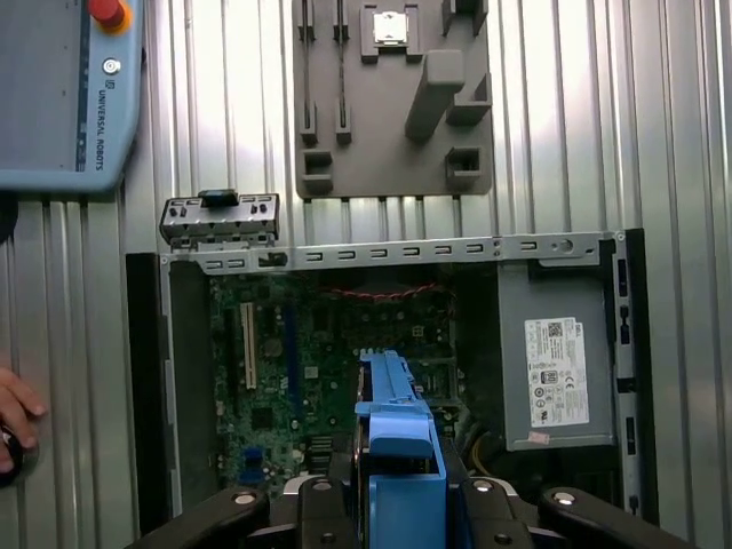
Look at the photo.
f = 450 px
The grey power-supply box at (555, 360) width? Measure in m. 0.078 meters, roughly.
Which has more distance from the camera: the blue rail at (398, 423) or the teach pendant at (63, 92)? The teach pendant is further away.
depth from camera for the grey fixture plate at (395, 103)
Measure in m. 0.476 meters or so.
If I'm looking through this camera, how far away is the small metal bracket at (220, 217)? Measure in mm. Roughly 346 millimeters from the viewpoint.
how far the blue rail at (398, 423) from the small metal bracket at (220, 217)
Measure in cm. Close to 26.5 centimeters.
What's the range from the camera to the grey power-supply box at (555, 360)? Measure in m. Its depth is about 0.325 meters.
